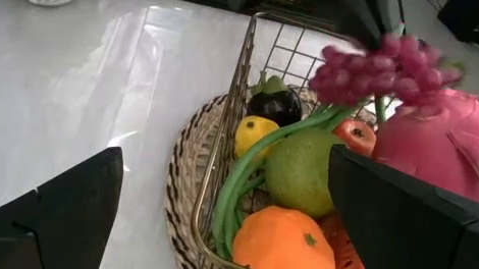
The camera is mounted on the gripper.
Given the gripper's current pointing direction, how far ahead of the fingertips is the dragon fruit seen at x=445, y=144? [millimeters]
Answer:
93 millimeters
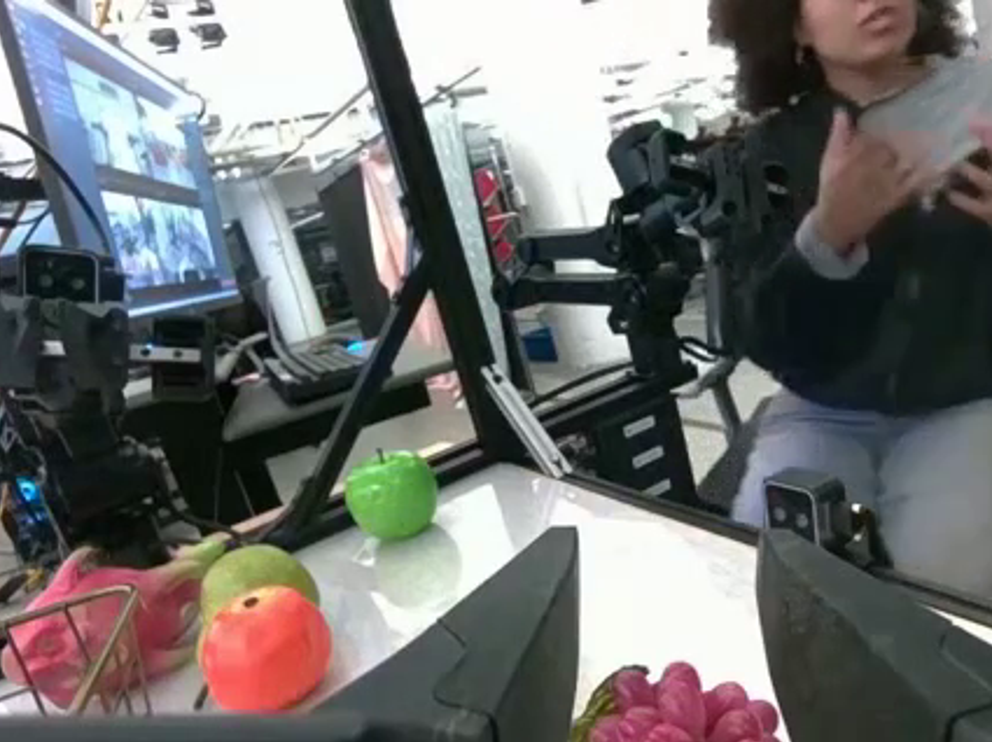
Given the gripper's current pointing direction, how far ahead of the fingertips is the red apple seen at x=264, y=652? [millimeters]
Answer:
238 millimeters
